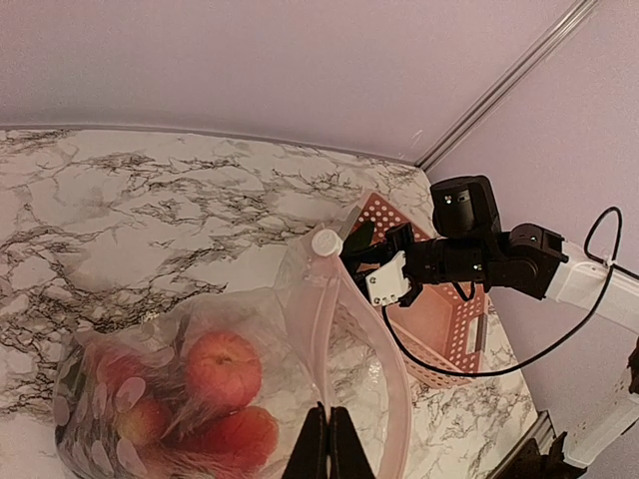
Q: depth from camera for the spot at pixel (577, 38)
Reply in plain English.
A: The range from the camera to the spot at pixel (577, 38) is 51.8 cm.
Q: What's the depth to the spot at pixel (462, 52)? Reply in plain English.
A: From the lens, the spot at pixel (462, 52) is about 57.6 cm away.
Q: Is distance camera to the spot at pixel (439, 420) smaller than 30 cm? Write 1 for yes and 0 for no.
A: 0
